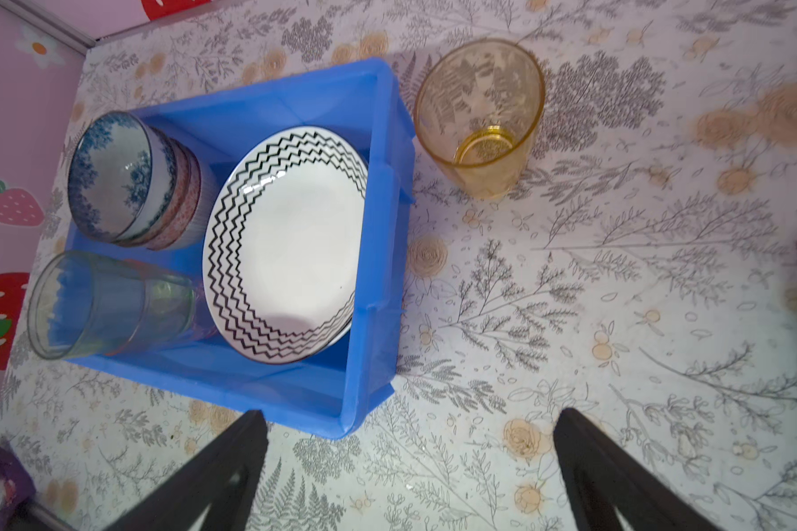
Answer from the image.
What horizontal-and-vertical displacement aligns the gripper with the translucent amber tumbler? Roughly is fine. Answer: Getting the TCP in line with the translucent amber tumbler takes 68 mm to the right and 58 mm up.
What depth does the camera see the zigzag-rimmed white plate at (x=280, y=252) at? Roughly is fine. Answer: The range from the camera to the zigzag-rimmed white plate is 315 mm.
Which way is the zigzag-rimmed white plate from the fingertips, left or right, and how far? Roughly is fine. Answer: The TCP must translate sideways to align with the zigzag-rimmed white plate, by 133 mm to the left.
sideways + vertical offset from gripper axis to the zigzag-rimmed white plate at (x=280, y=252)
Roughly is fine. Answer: In the end effector's frame, pointing the fingers straight at the zigzag-rimmed white plate at (x=280, y=252) calls for a shift of 133 mm to the left and 50 mm down.
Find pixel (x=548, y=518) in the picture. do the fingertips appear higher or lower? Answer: In the picture, the fingertips appear higher than pixel (x=548, y=518).
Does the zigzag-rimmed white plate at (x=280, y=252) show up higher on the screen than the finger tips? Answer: Yes.
